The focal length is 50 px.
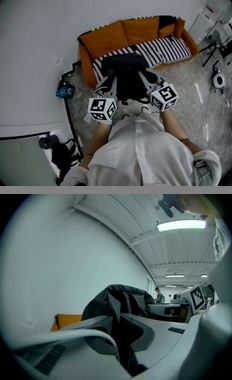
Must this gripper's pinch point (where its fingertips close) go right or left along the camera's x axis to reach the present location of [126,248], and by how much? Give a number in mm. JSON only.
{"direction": "right", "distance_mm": 348}

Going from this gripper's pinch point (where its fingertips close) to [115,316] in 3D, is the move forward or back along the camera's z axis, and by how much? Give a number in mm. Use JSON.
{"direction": "back", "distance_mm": 20}

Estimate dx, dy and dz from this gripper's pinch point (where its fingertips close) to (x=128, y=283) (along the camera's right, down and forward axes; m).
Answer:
(0.365, -0.143, 1.547)

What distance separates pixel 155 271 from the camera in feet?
10.506

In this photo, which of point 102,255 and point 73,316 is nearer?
point 73,316

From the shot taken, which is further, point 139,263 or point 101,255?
point 139,263

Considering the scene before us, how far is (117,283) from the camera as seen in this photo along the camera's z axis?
52.81 inches

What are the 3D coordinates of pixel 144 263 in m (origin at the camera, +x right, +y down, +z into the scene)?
(1.316, -1.108, 2.288)

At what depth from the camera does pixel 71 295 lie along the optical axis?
68.6cm

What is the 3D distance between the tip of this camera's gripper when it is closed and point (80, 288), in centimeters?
88.9

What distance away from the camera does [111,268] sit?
120.2 centimetres

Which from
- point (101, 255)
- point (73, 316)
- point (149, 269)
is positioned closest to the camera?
point (73, 316)

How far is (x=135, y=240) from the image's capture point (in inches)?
52.53

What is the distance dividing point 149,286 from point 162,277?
134.9 centimetres

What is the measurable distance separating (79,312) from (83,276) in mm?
600

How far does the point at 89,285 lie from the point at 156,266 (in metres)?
3.205

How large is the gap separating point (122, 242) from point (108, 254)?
0.810 m

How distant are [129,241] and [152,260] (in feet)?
5.123

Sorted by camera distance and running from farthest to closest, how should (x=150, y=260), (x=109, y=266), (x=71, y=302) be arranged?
1. (x=150, y=260)
2. (x=109, y=266)
3. (x=71, y=302)

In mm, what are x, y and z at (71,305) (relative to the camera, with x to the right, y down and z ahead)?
(-678, 289, 677)

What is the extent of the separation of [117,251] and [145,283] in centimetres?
229.5

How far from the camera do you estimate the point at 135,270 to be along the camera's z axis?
1938 mm

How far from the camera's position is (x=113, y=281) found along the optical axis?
1246mm

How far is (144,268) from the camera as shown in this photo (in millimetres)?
2703

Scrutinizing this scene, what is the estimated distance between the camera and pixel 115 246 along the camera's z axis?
4.098ft

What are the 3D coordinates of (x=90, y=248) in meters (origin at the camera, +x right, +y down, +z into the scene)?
(-0.472, -0.698, 0.840)

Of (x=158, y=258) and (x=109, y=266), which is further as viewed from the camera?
(x=158, y=258)
